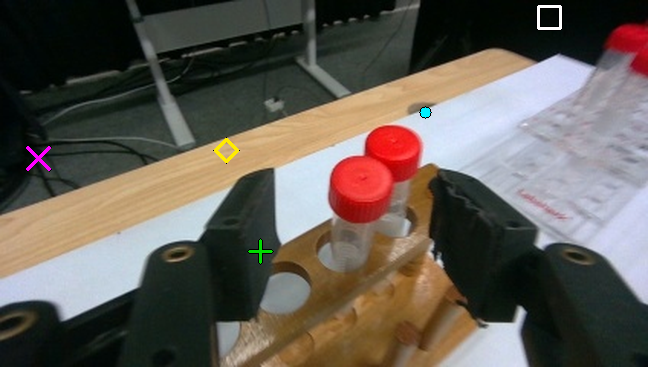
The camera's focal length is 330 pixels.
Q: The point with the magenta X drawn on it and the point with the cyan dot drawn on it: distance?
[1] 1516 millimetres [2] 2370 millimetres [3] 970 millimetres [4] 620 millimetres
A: [1] 1516 millimetres
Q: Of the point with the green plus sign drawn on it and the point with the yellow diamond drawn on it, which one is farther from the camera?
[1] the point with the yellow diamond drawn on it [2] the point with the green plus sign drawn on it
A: [1] the point with the yellow diamond drawn on it
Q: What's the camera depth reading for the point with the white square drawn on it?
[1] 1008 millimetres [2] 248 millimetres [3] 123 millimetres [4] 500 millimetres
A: [1] 1008 millimetres
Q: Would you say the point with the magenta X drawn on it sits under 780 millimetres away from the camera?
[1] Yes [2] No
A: [2] No
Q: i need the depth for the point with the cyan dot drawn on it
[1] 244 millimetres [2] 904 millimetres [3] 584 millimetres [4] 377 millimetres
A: [4] 377 millimetres
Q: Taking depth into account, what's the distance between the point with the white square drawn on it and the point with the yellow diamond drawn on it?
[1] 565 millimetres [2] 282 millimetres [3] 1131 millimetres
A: [3] 1131 millimetres
